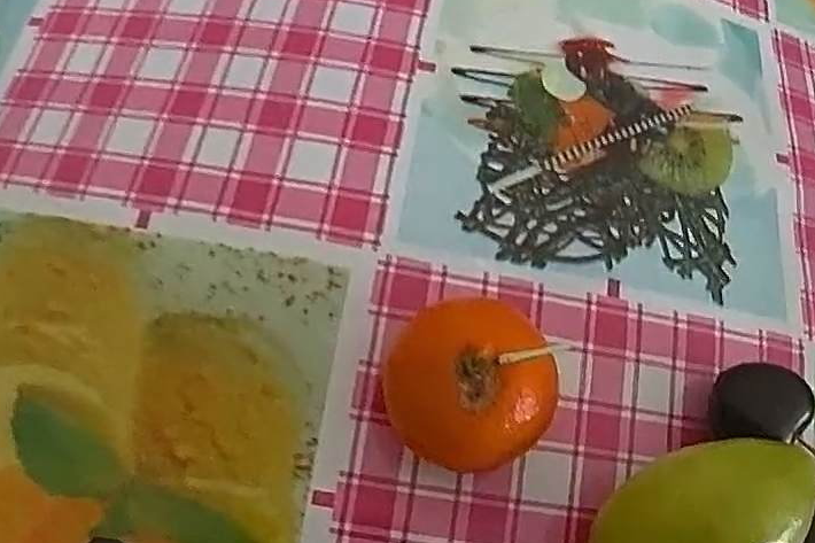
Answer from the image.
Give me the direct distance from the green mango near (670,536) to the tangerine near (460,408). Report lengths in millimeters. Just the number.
49
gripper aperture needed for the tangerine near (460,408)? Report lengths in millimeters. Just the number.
30
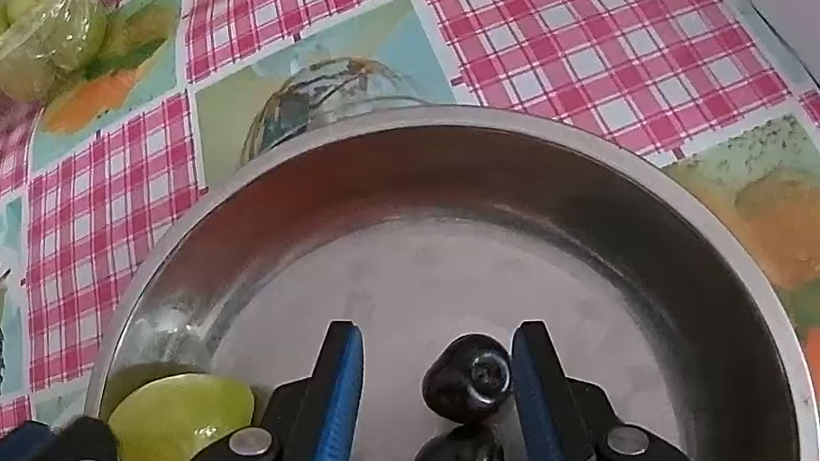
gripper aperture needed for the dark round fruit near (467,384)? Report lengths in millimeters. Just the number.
23
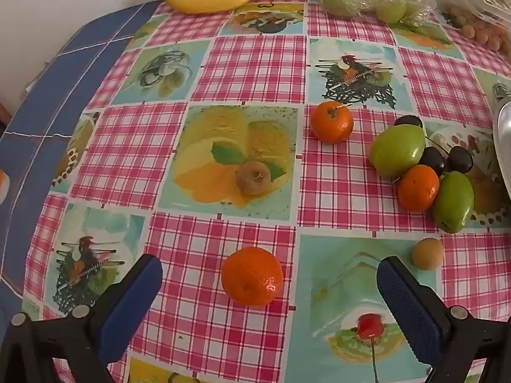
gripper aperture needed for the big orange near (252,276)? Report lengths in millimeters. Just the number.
39
